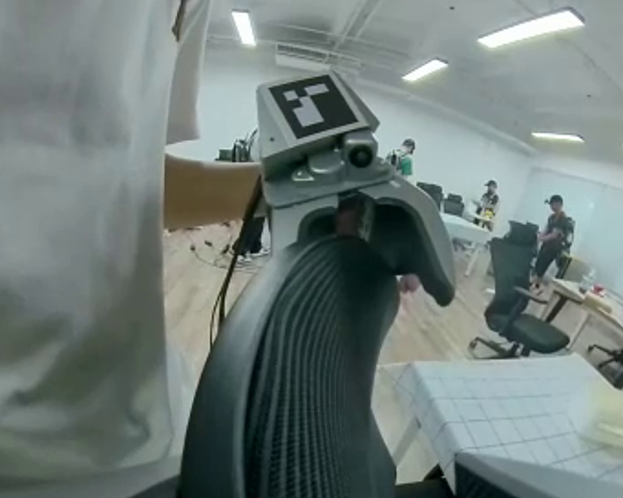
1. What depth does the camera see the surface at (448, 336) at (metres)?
2.14 m
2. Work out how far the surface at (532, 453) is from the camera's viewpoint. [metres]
0.36 m
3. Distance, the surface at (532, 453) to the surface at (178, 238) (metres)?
3.97 m
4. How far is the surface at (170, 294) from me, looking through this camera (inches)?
90 in
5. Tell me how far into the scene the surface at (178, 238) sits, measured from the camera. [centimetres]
360 cm
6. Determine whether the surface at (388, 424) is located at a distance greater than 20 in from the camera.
yes
